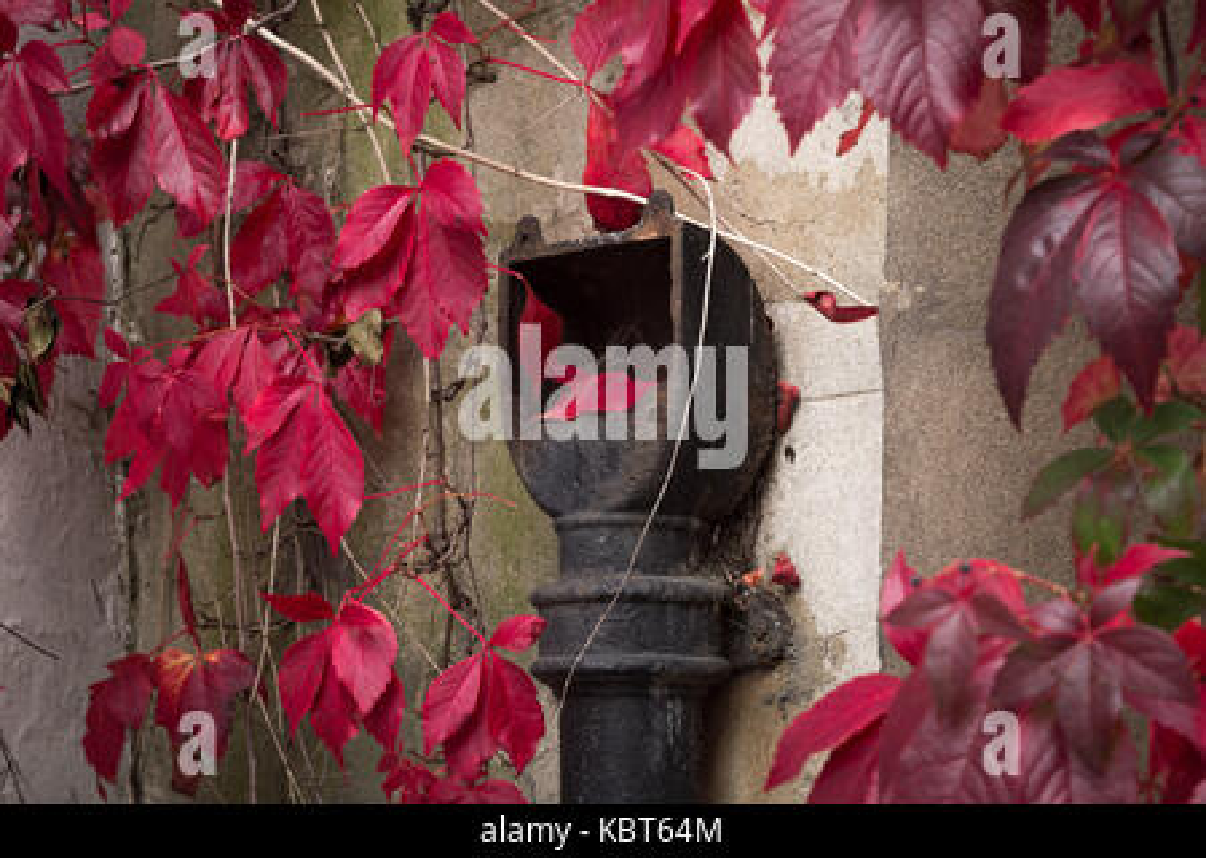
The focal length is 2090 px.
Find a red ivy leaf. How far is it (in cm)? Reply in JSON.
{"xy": [1097, 261], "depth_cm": 90.5}
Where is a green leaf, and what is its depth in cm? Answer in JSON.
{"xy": [1062, 478], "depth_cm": 100.8}
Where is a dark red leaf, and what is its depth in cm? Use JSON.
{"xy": [1035, 280], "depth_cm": 91.2}
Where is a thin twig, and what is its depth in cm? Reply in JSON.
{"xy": [553, 183], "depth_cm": 125.0}
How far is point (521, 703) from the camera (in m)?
1.25
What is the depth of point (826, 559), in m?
1.26
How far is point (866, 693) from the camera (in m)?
0.95
